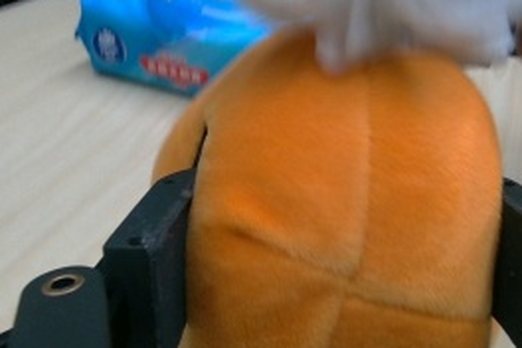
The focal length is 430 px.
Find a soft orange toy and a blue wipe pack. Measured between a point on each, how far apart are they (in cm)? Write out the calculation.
Soft orange toy: at (345, 212), depth: about 7.2 cm
Blue wipe pack: at (167, 26), depth: about 30.8 cm
Offset in the image plane: about 14.9 cm
Depth offset = 30.8 - 7.2 = 23.6 cm
Total distance = sqrt(offset in the image plane^2 + depth offset^2) = sqrt(14.9^2 + 23.6^2) = 27.9 cm
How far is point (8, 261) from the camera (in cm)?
21.1
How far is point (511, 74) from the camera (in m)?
0.394
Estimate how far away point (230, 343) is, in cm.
7.5
